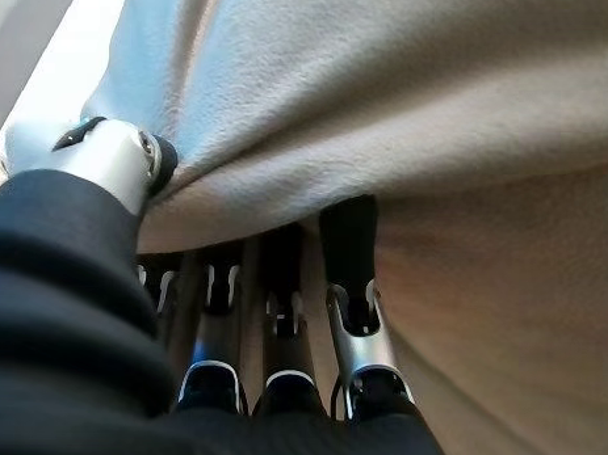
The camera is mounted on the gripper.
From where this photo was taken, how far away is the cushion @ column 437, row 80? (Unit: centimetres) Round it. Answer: It's 11 centimetres away.
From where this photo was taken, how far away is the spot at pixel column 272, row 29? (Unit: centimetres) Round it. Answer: It's 11 centimetres away.
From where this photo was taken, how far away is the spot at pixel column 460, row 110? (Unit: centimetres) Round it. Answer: It's 11 centimetres away.
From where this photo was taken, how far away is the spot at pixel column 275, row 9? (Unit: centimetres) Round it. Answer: It's 11 centimetres away.
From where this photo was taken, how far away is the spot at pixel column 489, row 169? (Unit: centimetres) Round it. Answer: It's 11 centimetres away.
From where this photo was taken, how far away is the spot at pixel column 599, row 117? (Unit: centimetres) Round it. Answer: It's 11 centimetres away.
